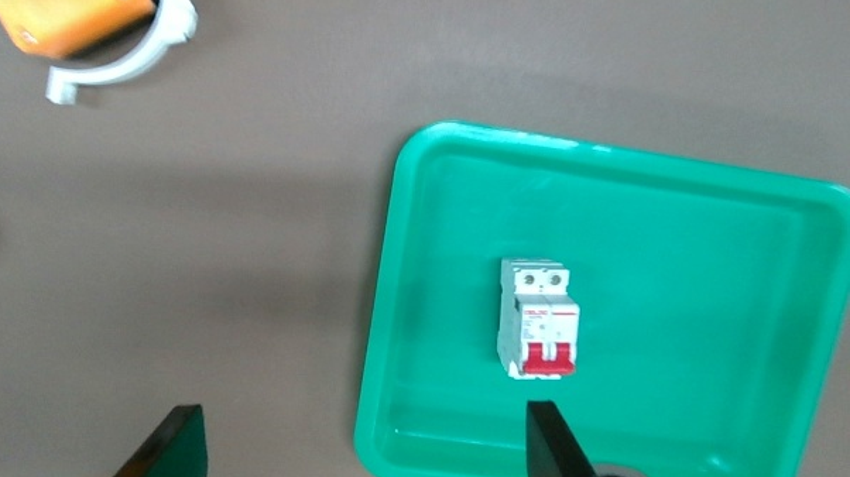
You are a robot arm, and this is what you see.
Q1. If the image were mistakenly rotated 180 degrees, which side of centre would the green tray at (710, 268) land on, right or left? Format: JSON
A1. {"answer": "left"}

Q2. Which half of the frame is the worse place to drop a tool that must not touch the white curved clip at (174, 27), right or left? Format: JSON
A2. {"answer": "left"}

